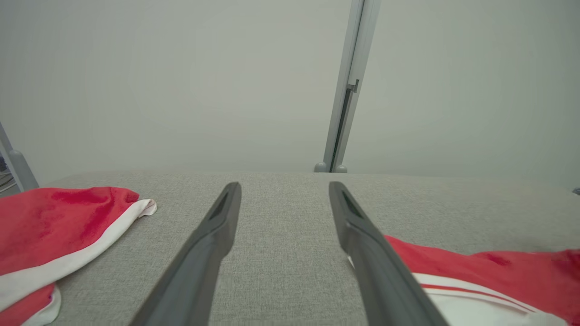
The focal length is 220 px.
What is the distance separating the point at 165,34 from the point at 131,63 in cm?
12.0

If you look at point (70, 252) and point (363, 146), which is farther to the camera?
point (363, 146)

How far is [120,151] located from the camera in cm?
66.9

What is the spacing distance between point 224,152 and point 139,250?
506mm

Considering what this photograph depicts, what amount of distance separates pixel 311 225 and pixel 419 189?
238 millimetres

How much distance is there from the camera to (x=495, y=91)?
2.113ft

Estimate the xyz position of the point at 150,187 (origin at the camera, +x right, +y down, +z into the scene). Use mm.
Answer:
(-207, 21, 325)

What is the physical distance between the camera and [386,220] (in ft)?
0.95

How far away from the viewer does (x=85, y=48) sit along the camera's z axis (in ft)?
1.73

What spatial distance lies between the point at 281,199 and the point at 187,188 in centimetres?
14.1

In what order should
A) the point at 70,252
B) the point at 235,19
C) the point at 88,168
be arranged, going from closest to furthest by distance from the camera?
the point at 70,252, the point at 235,19, the point at 88,168

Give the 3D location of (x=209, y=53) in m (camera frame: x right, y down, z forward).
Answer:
(-0.208, -0.309, 0.563)

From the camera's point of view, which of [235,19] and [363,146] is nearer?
[235,19]

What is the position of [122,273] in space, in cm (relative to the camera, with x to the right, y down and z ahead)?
(-15.2, 9.1, 19.5)

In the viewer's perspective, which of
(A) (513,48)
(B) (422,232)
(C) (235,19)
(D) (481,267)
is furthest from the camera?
(A) (513,48)

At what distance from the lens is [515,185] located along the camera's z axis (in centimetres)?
46.2

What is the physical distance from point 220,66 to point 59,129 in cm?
52.0

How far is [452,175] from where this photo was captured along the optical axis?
2.574 feet

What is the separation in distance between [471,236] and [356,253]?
29.1cm

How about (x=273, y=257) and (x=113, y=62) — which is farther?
(x=113, y=62)

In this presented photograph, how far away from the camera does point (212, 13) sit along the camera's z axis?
521mm

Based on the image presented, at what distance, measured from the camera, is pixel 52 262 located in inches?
7.03

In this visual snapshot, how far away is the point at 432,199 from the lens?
1.155 feet
